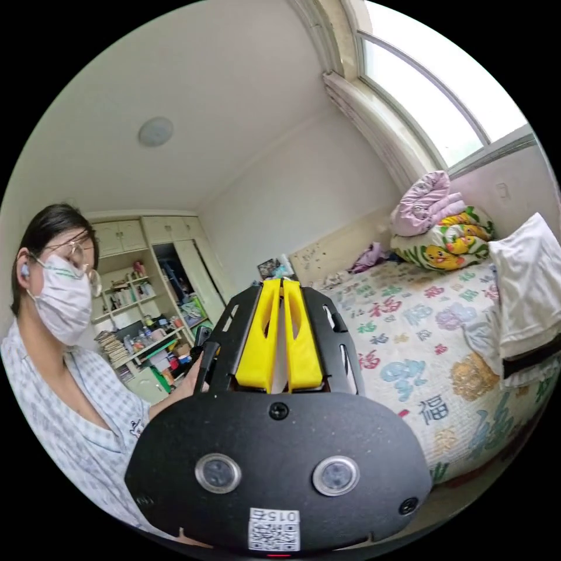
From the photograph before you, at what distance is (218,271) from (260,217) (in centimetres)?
128.8

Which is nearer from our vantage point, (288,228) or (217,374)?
(217,374)

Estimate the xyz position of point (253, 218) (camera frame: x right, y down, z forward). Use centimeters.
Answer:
(-48.3, -112.3, 264.0)

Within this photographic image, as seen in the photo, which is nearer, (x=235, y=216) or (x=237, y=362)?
(x=237, y=362)

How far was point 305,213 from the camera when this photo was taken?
2279mm

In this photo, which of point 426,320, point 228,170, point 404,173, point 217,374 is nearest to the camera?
point 217,374

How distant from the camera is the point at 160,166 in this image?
148.5cm

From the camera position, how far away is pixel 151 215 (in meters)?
2.162

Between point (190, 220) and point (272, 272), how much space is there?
2.021m

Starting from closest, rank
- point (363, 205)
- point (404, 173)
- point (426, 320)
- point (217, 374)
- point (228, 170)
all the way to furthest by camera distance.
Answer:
point (217, 374) < point (426, 320) < point (404, 173) < point (363, 205) < point (228, 170)

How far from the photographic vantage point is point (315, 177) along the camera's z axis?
2.081 metres

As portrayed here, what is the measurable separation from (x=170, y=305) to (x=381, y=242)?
3.138 metres

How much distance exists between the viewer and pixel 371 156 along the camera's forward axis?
1648 mm

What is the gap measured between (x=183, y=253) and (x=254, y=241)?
1.269 m

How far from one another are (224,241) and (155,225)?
1.303 m

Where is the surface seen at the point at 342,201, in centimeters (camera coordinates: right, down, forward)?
(83.2, -115.7, 202.2)

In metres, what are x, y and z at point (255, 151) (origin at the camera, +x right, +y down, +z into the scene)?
(-0.432, -2.154, 2.137)

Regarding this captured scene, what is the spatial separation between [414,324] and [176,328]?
8.663 ft

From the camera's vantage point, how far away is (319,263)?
7.586ft

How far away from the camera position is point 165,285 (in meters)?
2.102

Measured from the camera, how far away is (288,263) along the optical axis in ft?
8.276

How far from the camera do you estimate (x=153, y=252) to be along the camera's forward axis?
2.077 meters

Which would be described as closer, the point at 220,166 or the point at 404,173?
the point at 404,173
